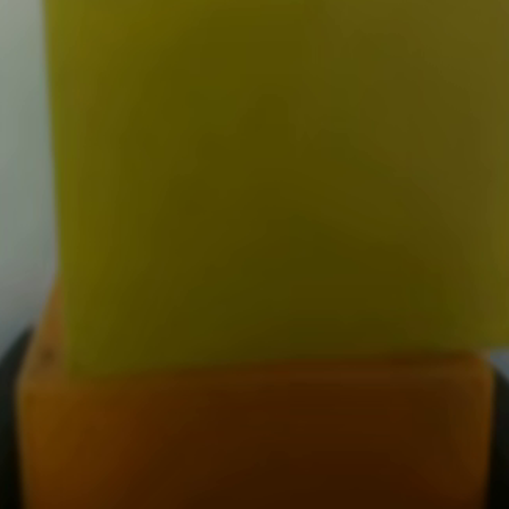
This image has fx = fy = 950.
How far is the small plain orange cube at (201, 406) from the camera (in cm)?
9.3
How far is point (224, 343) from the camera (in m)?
0.092
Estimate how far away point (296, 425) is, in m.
0.094
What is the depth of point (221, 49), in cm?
8.6
